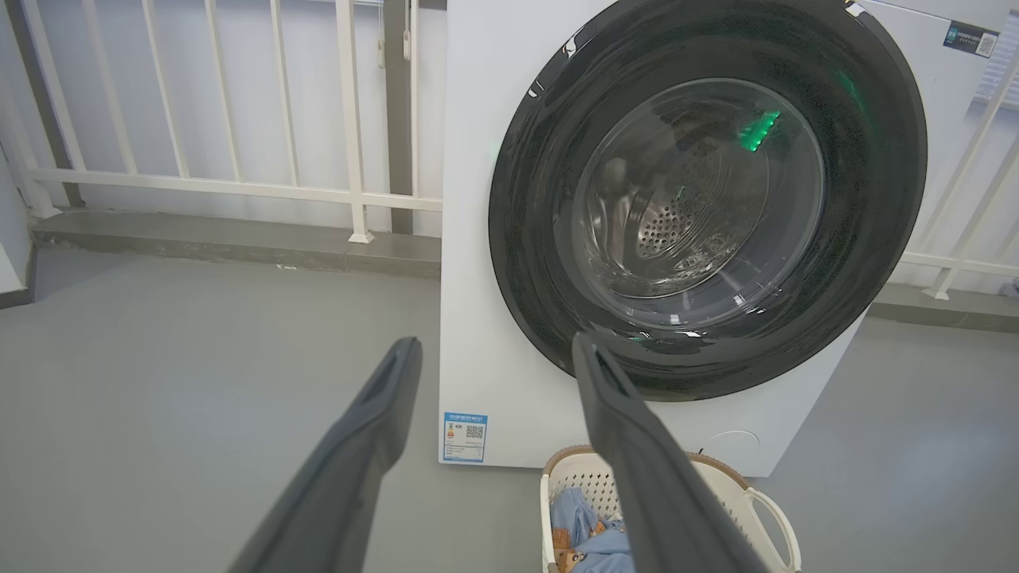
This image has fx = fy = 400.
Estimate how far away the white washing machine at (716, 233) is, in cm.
43.4
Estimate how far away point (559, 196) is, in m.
0.43
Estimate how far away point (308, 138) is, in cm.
113.1
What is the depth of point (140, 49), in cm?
101.7
